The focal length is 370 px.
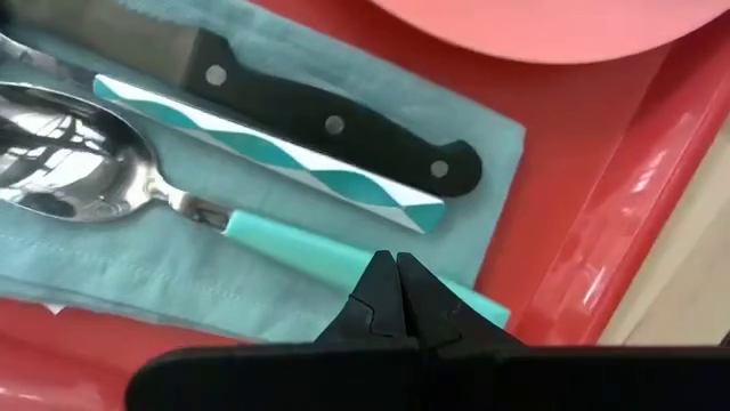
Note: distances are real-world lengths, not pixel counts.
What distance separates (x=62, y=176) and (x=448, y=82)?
0.444 feet

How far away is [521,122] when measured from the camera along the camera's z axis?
5.74 inches

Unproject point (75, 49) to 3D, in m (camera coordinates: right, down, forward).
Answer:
(-0.090, -0.049, 0.113)

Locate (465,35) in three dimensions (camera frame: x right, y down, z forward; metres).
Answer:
(0.032, -0.056, 0.120)

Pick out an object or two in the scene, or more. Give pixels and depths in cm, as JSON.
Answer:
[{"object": "black-handled knife", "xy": [331, 123], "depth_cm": 12.4}, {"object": "teal-handled spoon", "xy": [103, 160], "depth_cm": 11.9}, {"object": "teal napkin", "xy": [485, 148], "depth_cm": 14.1}]

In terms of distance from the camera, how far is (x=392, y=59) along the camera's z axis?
0.437 ft

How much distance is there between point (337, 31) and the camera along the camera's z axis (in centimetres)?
12.9

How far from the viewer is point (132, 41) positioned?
4.49 inches

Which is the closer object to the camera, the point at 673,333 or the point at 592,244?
the point at 592,244

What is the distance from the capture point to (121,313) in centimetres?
13.0

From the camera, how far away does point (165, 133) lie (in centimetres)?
12.2

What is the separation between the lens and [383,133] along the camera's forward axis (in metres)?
0.13

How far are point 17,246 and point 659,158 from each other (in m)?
0.23

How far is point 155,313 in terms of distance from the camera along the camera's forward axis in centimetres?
13.2

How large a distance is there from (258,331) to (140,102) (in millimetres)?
88

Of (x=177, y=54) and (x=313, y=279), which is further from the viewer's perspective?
(x=313, y=279)

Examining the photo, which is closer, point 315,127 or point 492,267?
point 315,127
